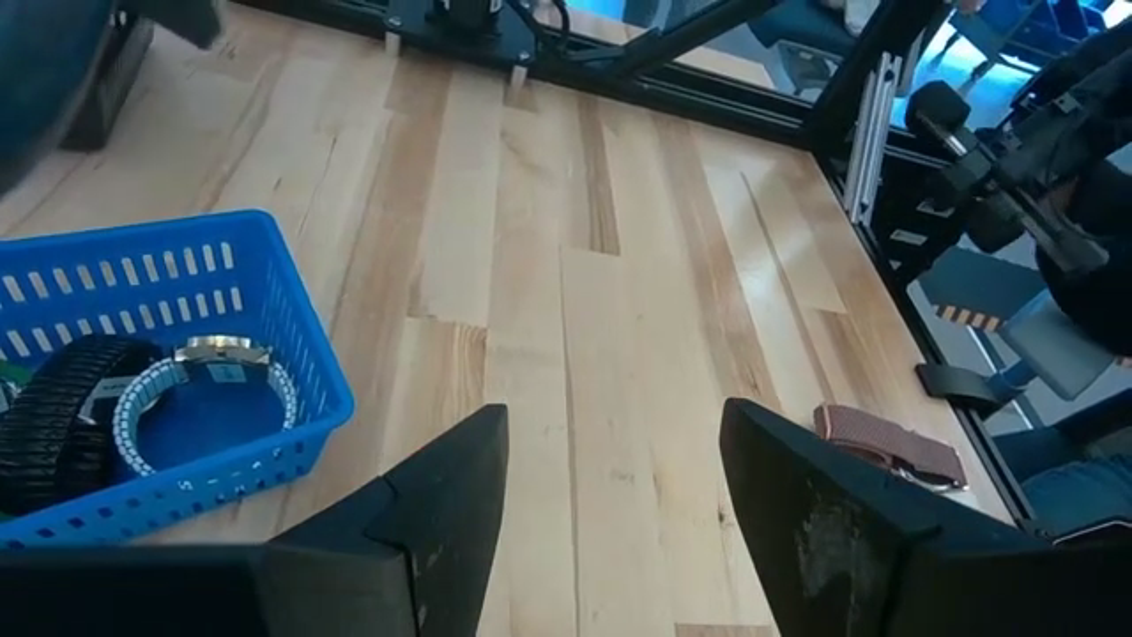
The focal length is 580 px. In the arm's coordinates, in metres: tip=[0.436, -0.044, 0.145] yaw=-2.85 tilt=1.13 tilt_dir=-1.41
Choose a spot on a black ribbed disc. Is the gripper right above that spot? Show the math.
Black ribbed disc: at (50, 422)
Where the gripper would land: below the picture
Gap right in the picture: about -0.157 m
Gap up in the picture: about 0.044 m
Picture right, in the arm's axes = (cos(yaw), sin(yaw)) = (cos(-2.85), sin(-2.85)) = (-0.958, -0.287)
Picture up, in the arm's axes = (-sin(yaw), cos(yaw)) = (0.287, -0.958)
Move = gap right * picture right + gap up * picture up = -0.157 * (-0.958, -0.287) + 0.044 * (0.287, -0.958) = (0.163, 0.003) m
Target = tip + move = (0.436, -0.044) + (0.163, 0.003) = (0.599, -0.041) m
Distance to move = sqrt(0.163^2 + 0.003^2) = 0.163 m
Lined up (within 0.02 m)? 0.163 >= 0.02, so no
